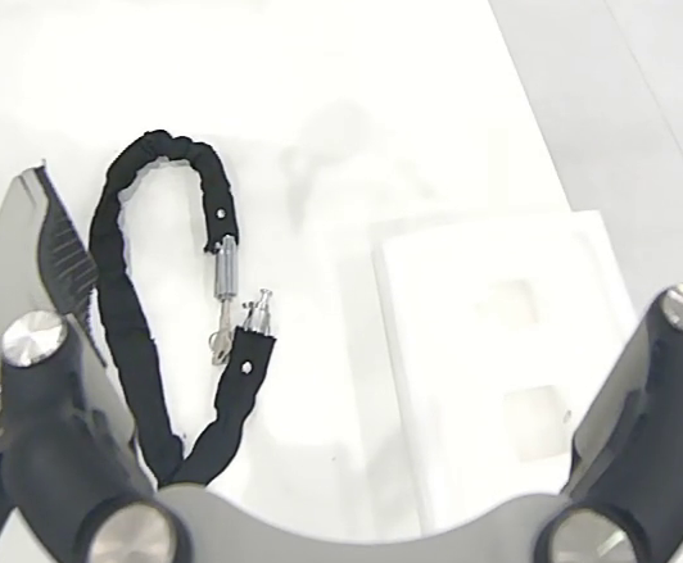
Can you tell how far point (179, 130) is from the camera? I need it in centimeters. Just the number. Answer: 56.0
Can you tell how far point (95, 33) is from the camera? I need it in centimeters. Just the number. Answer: 57.9
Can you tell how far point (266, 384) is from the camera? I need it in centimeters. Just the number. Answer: 51.2
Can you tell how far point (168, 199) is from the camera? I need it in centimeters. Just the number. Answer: 54.2
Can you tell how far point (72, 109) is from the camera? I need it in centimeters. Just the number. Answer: 55.7
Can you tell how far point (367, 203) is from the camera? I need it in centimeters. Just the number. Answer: 55.7
